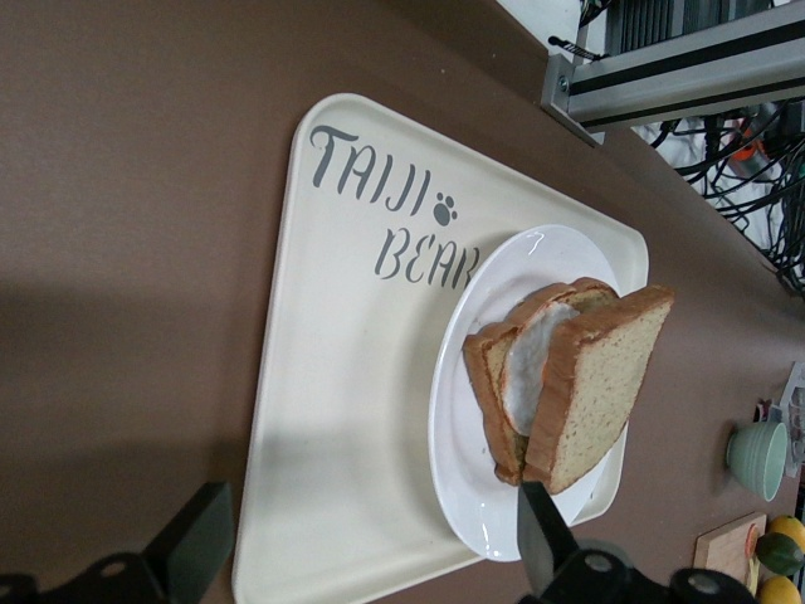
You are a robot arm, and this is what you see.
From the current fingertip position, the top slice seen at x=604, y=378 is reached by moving 13.2 centimetres to the right, 0.7 centimetres up and 13.6 centimetres forward.
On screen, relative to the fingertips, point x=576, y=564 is lower.
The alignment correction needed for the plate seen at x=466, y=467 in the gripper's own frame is 5.0 centimetres to the right and 5.9 centimetres down.
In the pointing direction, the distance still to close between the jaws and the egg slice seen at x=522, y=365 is 14.8 centimetres.
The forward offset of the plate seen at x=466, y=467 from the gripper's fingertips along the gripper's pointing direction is 15.7 centimetres.
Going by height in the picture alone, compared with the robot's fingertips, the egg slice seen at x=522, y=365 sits higher.
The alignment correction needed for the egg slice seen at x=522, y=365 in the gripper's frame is 8.4 centimetres to the right and 1.2 centimetres up.
